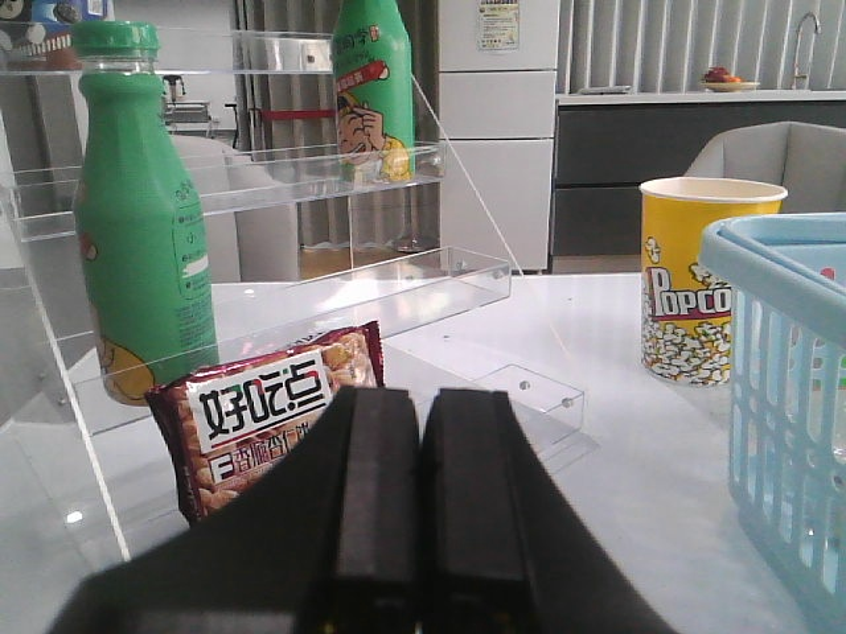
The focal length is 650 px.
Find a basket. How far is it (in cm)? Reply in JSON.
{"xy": [783, 263], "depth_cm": 31.5}
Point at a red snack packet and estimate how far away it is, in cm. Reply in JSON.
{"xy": [233, 416], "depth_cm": 34.7}
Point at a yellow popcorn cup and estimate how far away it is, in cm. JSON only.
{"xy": [685, 324], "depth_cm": 58.4}
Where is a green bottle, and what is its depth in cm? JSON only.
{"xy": [136, 205], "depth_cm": 33.9}
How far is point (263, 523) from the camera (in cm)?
7.7
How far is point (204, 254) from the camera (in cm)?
37.3
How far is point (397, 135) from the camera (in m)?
0.537
